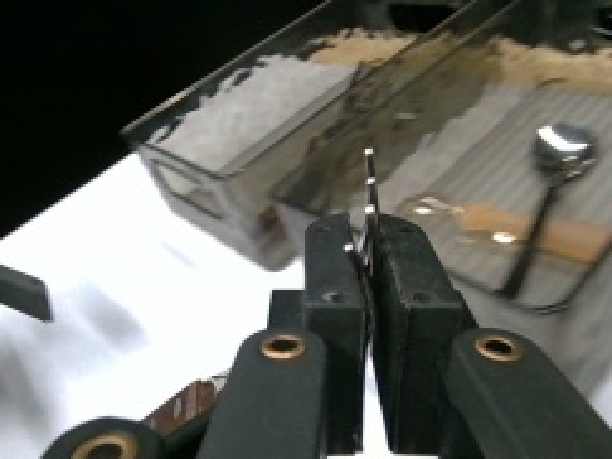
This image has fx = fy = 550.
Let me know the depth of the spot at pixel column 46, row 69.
around 104 centimetres

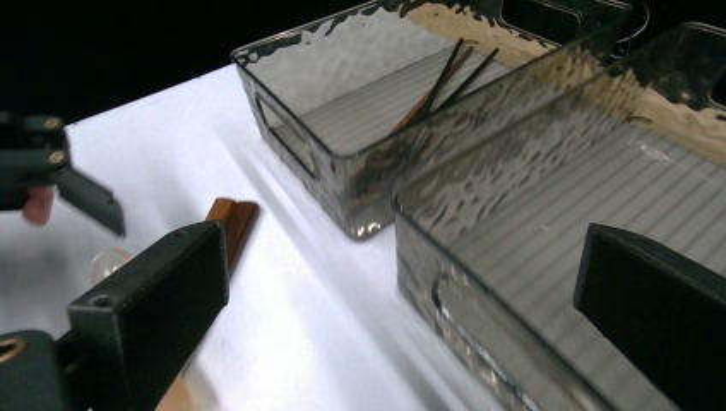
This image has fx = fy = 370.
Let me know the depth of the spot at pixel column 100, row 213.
around 19 centimetres

